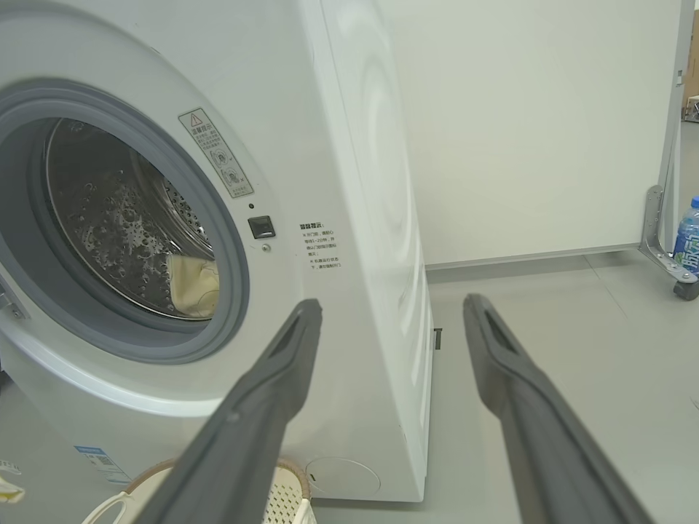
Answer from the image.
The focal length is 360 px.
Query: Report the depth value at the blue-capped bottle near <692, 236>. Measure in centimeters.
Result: 74.4
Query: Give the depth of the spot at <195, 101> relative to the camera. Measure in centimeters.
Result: 31.8
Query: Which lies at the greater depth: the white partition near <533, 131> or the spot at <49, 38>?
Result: white partition near <533, 131>
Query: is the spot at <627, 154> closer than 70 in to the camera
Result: yes
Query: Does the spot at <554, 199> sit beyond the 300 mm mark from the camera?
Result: yes
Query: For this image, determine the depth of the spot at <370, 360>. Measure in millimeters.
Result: 392
